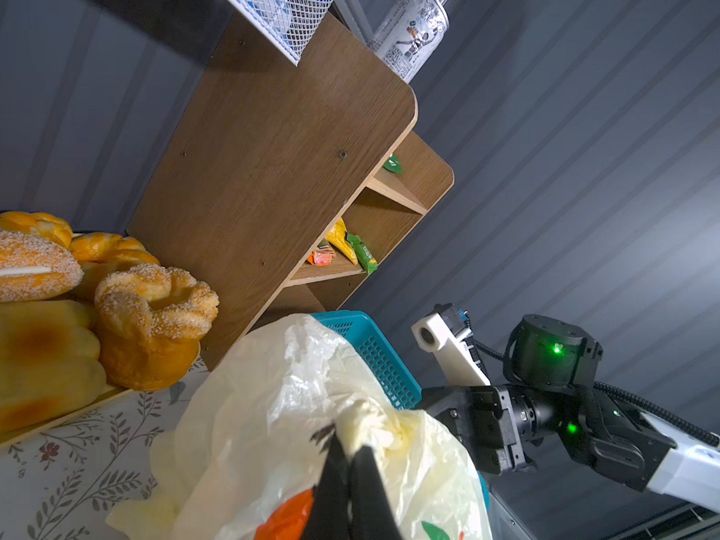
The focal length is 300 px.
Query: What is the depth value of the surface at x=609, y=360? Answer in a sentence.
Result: The surface at x=609, y=360 sits 24.1 inches from the camera.
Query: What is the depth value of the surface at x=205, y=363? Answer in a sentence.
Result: The surface at x=205, y=363 sits 16.1 inches from the camera.
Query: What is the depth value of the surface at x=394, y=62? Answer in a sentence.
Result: The surface at x=394, y=62 sits 12.2 inches from the camera.
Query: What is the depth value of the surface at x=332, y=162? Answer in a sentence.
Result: The surface at x=332, y=162 sits 12.6 inches from the camera.
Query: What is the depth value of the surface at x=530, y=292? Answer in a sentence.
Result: The surface at x=530, y=292 sits 25.3 inches from the camera.
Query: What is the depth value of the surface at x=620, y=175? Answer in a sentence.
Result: The surface at x=620, y=175 sits 22.4 inches from the camera.
